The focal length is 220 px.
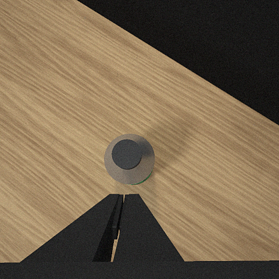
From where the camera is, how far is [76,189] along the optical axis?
1.118 ft

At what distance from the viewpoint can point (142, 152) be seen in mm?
243

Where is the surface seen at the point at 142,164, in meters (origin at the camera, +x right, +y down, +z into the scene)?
(0.004, 0.027, 0.243)

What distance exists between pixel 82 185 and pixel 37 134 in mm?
111

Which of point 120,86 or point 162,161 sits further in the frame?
point 120,86

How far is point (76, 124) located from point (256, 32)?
0.575m

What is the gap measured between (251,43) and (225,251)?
0.606 meters

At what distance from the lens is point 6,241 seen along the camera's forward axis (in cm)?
32.9

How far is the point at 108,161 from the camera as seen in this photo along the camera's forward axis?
0.252 meters

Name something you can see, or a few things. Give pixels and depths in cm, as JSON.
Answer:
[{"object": "bottle", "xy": [129, 159], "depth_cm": 22.4}]

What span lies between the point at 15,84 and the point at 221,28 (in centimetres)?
60.8

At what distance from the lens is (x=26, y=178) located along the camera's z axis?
347mm

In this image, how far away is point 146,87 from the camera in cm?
37.1

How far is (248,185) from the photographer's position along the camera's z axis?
0.333 metres

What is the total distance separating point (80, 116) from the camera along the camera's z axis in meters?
0.365

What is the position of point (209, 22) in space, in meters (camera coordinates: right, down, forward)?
(0.220, -0.366, 0.696)
